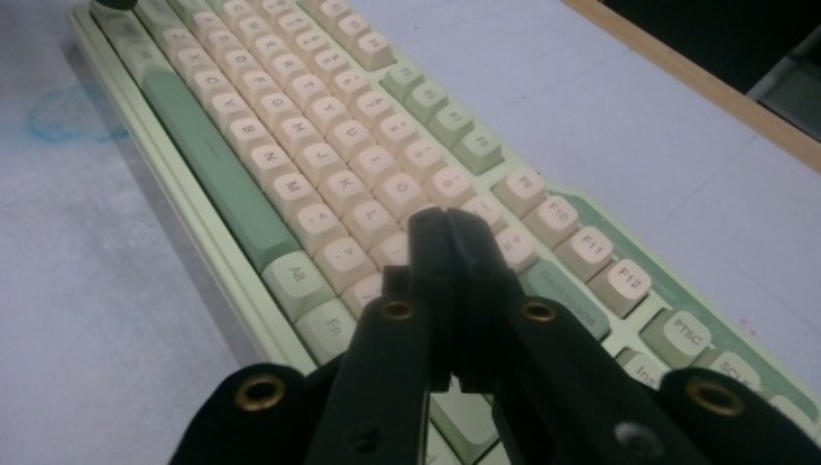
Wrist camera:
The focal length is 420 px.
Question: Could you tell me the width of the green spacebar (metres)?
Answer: 0.017 m

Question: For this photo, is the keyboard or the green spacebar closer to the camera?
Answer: the green spacebar

